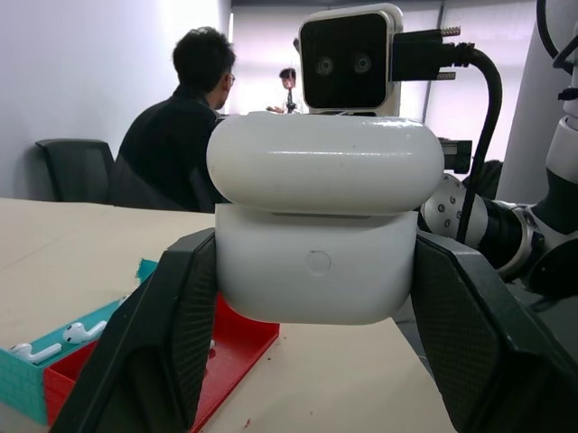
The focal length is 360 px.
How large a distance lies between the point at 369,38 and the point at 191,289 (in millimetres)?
142

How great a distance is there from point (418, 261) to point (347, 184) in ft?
0.099

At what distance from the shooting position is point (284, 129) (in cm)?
7.9

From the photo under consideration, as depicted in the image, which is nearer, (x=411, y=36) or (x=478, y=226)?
(x=411, y=36)

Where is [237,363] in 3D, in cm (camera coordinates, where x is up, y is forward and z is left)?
(-12.0, 29.2, 4.2)

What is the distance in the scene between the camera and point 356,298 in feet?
0.280

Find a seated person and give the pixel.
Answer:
(181,135)

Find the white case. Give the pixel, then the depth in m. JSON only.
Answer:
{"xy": [318, 226], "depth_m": 0.085}

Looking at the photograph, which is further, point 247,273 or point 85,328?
point 85,328

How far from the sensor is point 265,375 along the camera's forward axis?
0.291m

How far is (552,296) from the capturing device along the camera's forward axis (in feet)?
0.916

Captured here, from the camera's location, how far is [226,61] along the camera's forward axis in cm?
107.9

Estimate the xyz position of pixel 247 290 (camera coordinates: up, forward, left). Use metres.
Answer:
(-0.018, 0.088, 0.010)

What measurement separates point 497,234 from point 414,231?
0.674 feet

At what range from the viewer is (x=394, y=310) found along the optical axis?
0.291 feet

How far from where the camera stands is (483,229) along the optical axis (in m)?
0.252

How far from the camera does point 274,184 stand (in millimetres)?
77

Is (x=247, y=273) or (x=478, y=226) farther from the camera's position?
(x=478, y=226)
